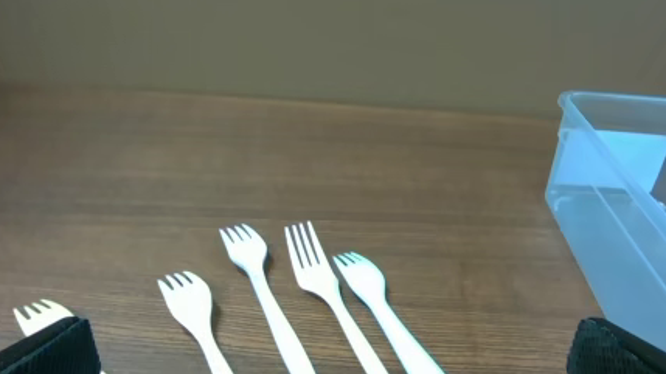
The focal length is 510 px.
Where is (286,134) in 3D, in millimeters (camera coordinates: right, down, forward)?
(-50, -57, 542)

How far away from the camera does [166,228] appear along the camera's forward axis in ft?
1.306

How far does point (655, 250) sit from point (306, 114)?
392 millimetres

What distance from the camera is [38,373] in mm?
79

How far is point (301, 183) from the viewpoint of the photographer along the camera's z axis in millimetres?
462

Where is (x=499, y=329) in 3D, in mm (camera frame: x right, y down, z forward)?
(107, 92, 326)

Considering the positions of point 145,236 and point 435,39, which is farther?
point 435,39

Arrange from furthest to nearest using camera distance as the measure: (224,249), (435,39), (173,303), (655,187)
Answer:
(435,39) > (655,187) > (224,249) > (173,303)

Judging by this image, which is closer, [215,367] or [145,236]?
[215,367]

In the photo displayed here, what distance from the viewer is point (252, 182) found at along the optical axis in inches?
18.04

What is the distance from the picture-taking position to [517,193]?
1.523 feet

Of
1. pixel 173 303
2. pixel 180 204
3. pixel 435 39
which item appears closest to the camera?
pixel 173 303

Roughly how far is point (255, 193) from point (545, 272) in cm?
24.3

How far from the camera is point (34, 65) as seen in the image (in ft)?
2.046

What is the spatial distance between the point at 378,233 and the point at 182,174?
191 mm

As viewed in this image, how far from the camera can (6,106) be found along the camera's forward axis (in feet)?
1.869

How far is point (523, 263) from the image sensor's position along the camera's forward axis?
382 mm

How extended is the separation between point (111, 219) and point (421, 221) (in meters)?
0.252

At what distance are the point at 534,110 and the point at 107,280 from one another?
1.670 ft

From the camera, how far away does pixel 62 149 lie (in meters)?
0.494

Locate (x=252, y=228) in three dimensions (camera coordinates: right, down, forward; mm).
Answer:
(-64, 33, 403)

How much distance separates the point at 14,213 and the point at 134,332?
0.177m

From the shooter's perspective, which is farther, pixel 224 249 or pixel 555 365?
pixel 224 249
